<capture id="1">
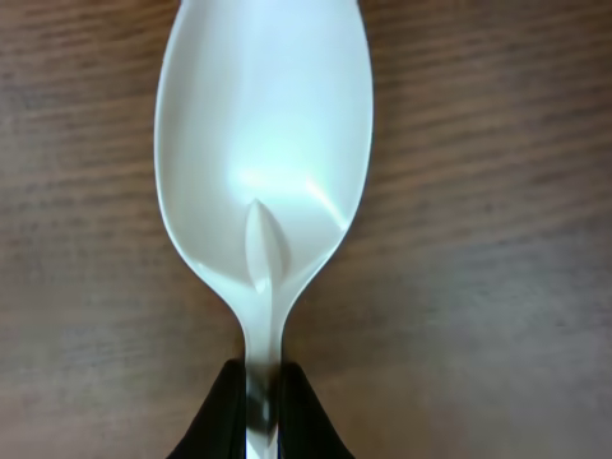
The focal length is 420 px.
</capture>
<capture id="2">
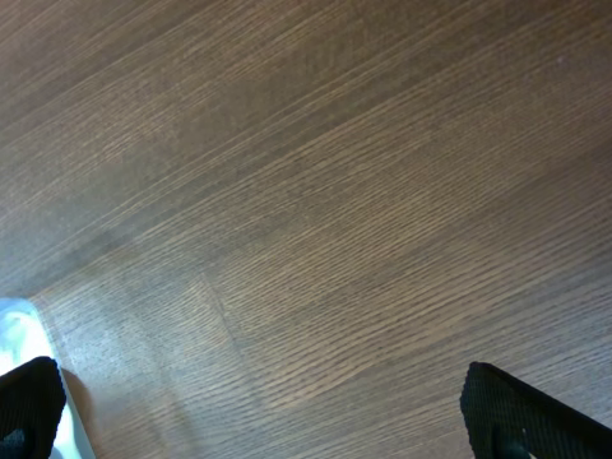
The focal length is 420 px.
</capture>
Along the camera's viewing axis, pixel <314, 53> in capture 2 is 26.8 centimetres out.
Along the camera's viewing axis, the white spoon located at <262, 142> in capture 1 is 7.9 centimetres out.
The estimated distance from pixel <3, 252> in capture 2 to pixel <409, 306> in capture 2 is 29.5 centimetres.
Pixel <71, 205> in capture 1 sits 8.0 centimetres from the camera.
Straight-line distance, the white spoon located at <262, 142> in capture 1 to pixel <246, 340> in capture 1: 4.3 centimetres.
